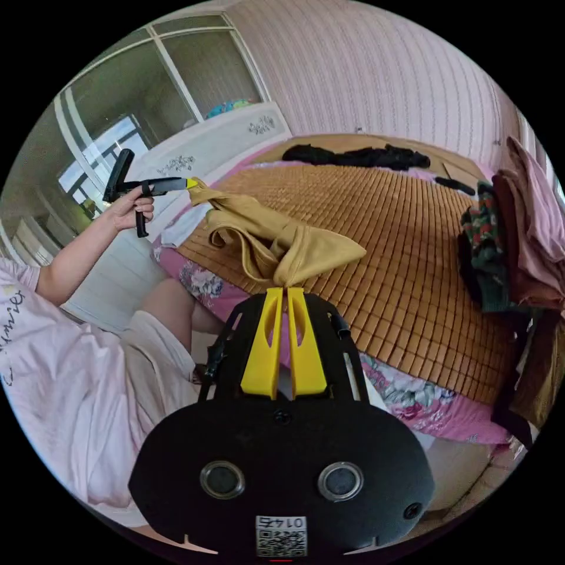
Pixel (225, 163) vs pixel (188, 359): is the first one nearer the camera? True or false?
false
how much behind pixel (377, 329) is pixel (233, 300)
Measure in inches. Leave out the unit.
6.2
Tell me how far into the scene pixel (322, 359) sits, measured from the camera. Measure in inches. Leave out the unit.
2.7
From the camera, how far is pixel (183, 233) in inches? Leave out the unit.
28.7
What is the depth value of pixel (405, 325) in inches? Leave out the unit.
11.0
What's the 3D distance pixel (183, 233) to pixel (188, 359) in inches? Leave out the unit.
25.2
